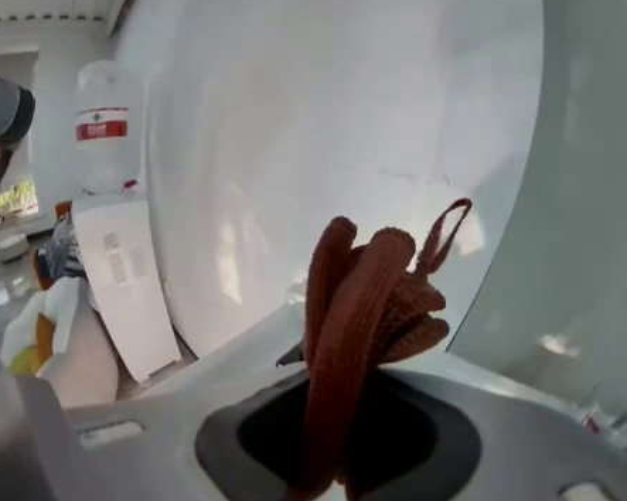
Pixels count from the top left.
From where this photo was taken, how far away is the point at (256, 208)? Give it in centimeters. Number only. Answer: 38.9
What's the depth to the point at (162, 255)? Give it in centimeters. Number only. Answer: 87.5
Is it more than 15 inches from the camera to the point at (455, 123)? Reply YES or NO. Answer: NO
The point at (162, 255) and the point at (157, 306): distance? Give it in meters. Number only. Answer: 0.236
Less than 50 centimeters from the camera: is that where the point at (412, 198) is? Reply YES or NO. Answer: YES
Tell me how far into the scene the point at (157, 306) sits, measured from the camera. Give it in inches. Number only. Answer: 34.2
